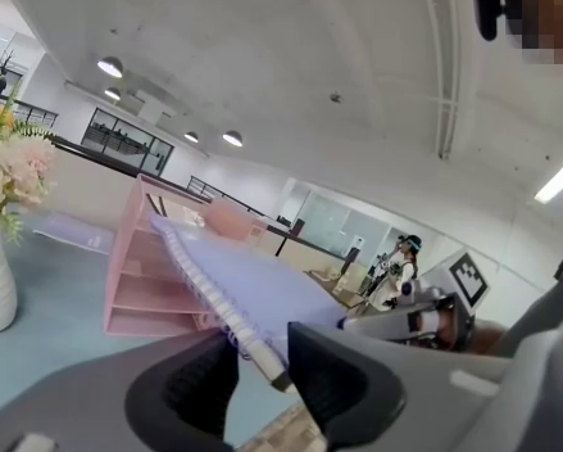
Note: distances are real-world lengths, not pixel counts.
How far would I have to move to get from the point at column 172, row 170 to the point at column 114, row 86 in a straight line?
Approximately 3.26 metres
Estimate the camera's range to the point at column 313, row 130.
Approximately 4.44 metres
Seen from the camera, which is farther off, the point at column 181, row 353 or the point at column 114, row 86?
The point at column 114, row 86
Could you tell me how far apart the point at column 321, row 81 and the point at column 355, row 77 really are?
Approximately 0.66 metres
